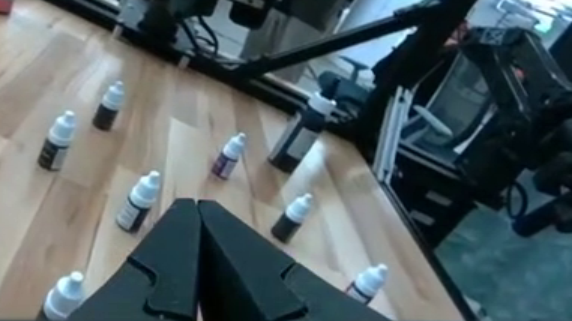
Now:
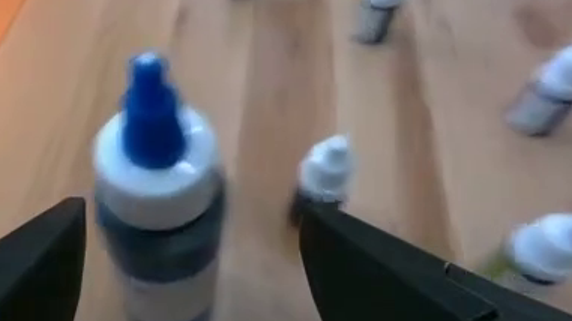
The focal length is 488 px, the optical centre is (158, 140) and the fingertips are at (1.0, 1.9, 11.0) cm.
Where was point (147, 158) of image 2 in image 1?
out of view
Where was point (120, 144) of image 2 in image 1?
out of view
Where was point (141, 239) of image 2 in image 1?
out of view
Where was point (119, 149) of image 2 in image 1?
out of view
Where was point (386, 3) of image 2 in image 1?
[141, 204]
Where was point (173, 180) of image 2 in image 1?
out of view
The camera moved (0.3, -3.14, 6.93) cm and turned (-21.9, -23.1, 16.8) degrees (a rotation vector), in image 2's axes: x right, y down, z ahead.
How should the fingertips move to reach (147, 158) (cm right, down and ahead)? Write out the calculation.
Match in image 1: out of view, so can't triangulate
Depth ~ 9.9 cm
Right of the camera = (x - centre x) * depth / focal length = (147 - 158) * 9.9 / 488 = -0.2 cm
Down from the camera = (y - centre y) * depth / focal length = (158 - 140) * 9.9 / 488 = 0.4 cm
From the fingertips = (right, down, depth) - fingertips = (-0.2, 0.4, 9.9) - (1.0, 1.9, 11.0) = (-1.2, -1.5, -1.1) cm
If I closed now, would that point be between the fingertips? no
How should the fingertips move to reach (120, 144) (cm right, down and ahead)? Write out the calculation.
Match in image 1: out of view, so can't triangulate
Depth ~ 10.2 cm
Right of the camera = (x - centre x) * depth / focal length = (120 - 158) * 10.2 / 488 = -0.8 cm
Down from the camera = (y - centre y) * depth / focal length = (144 - 140) * 10.2 / 488 = 0.1 cm
From the fingertips = (right, down, depth) - fingertips = (-0.8, 0.1, 10.2) - (1.0, 1.9, 11.0) = (-1.8, -1.8, -0.8) cm
If I closed now, would that point be between the fingertips? no
